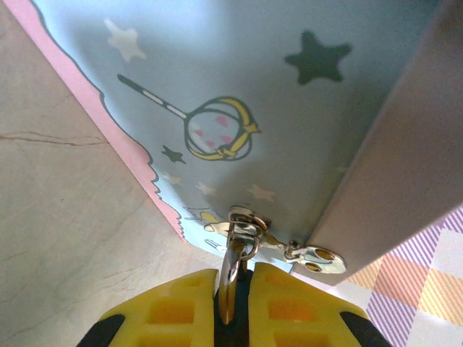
Prompt: How close are the fingertips to the pale blue cartoon tin at 253,108, distance-wise?
Response: 6.6 cm

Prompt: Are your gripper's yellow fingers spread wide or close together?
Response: Close together

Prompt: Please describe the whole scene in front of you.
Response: A pale blue object with a pink edge, printed with stars and a wand-like drawing, fills much of the view, and silvery metal hardware is attached near its corner. My yellow gripper fingers reach in from the bottom, right by the hardware. A plain beige-grey surface with a thin dark line lies to the left, and a checked purple, orange and white pattern shows at the lower right.

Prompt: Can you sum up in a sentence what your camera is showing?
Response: My yellow gripper is at a shiny metal clasp on a pale blue and pink object decorated with stars and a cartoon wand.

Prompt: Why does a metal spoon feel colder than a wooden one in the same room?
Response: Metal conducts heat away from your hand faster than wood does.

